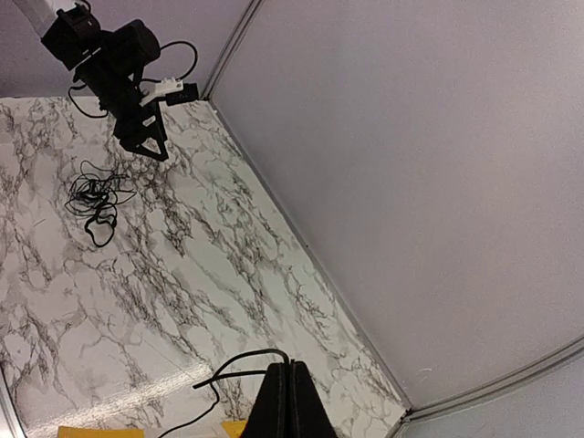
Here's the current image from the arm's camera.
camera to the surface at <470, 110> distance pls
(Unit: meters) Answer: About 0.511 meters
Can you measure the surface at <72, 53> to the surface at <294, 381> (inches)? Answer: About 18.8 inches
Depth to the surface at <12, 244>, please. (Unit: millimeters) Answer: About 401 millimeters
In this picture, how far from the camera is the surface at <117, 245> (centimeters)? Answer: About 52.9 centimeters
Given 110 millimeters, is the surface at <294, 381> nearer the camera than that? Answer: Yes
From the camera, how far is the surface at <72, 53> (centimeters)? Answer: About 33.0 centimeters
